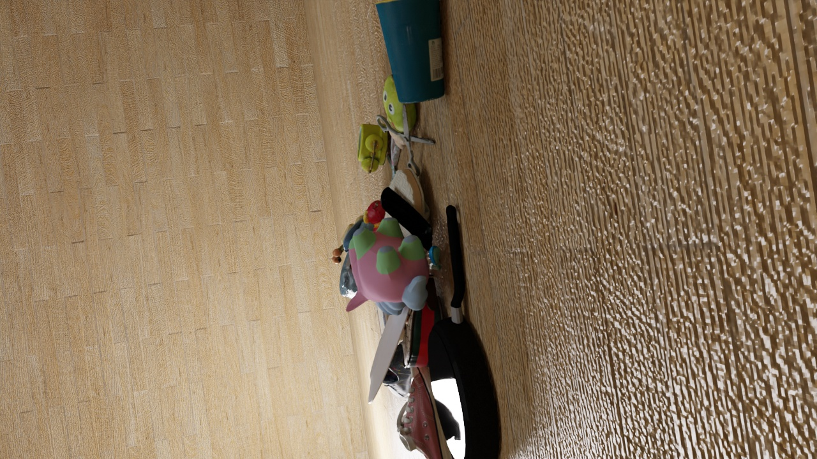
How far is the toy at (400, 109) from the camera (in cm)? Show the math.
Edge pixels: (387, 76), (404, 132)
Actual size: about 9.2 cm
Apparent size = sqrt((404 - 387)^2 + (132 - 76)^2) = 59 px
Focal length: about 590 px
Depth = focal length * actual size / apparent size = 590 * 9.2 / 59 = 92.0 cm
